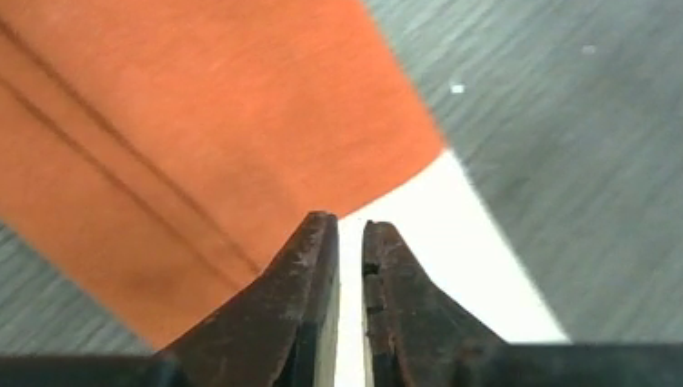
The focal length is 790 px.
1. Now find how far point <253, 375> is from point <653, 135>. Answer in inches.
8.2
2. Now find how far point <278, 193> is from point <316, 337>. Answer in inches.
3.6
3. Now find how far point <140, 128> is from point <476, 184>. Answer in inches.
3.9
4. Point <140, 128> — depth (inches)?
6.5
5. From where the camera is, is point <278, 193> the more distant one compared to point <605, 62>?
No
6. the camera and point <253, 375> more than 5.7 in apart?
No
7. Please tell me the depth of point <653, 135> as seen from the camera. Answer in inches.
9.8
8. What distance is point <316, 337> from the camera at (inches)?
3.7
